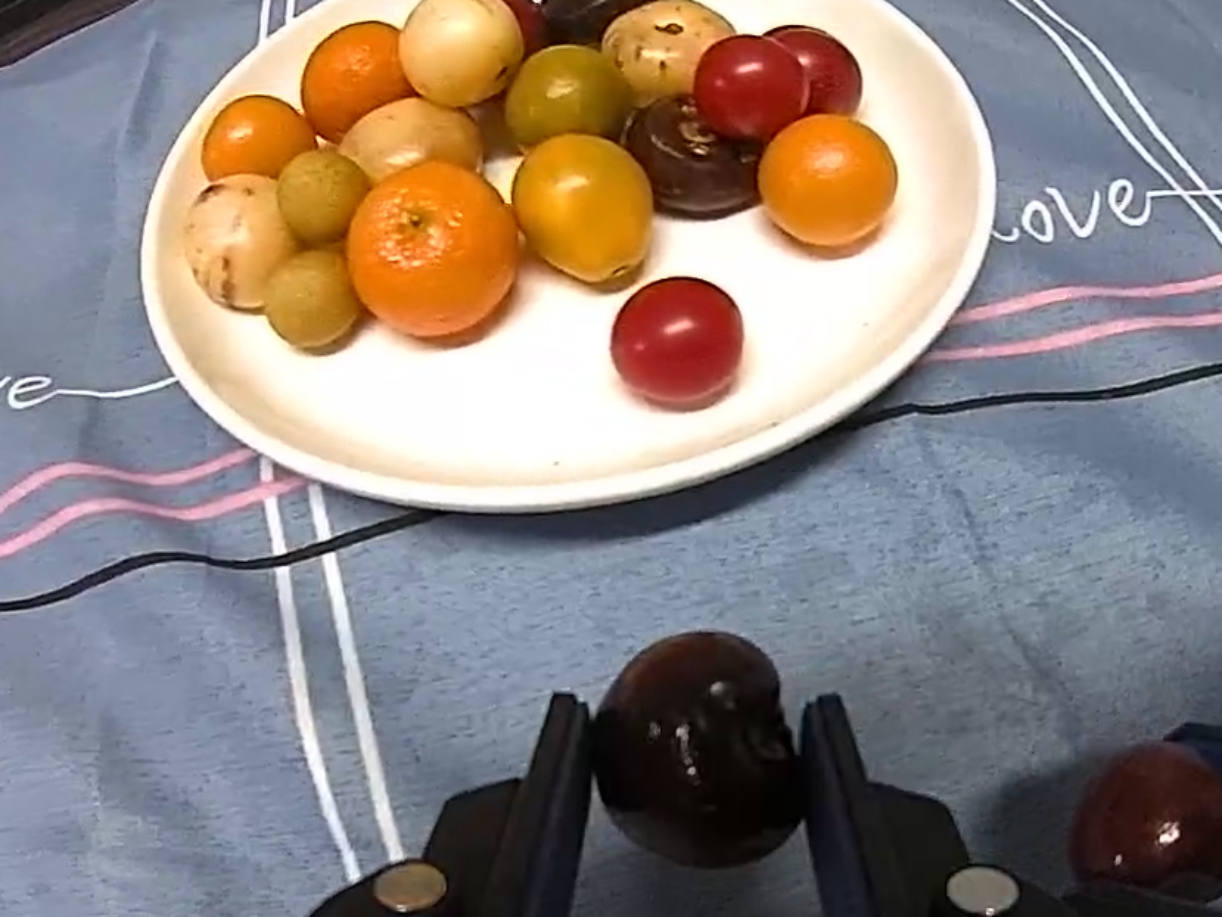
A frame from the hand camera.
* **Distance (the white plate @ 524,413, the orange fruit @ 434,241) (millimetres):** 50
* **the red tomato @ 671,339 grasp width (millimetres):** 31
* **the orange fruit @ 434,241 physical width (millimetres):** 44
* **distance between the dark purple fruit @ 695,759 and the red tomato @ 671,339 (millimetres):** 121
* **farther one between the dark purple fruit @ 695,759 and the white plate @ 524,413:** white plate
